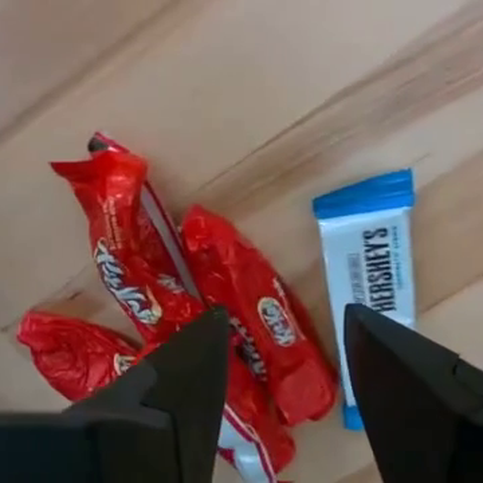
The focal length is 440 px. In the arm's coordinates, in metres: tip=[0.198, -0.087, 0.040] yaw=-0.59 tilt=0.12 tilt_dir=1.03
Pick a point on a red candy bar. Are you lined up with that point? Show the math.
Red candy bar: at (239, 282)
Where the gripper would land: (279, 277)
Offset right in the picture: about -0.014 m
Offset up in the picture: about 0.001 m
Picture right, in the arm's axes = (cos(yaw), sin(yaw)) = (cos(-0.59), sin(-0.59)) = (0.831, -0.556)
Picture up, in the arm's axes = (-sin(yaw), cos(yaw)) = (0.556, 0.831)
Move = offset right * picture right + offset up * picture up = -0.014 * (0.831, -0.556) + 0.001 * (0.556, 0.831) = (-0.011, 0.009) m
Target = tip + move = (0.198, -0.087) + (-0.011, 0.009) = (0.187, -0.078) m
Distance to move = sqrt((-0.011)^2 + 0.009^2) = 0.014 m
Lined up (within 0.02 m)? 0.014 < 0.02, so yes
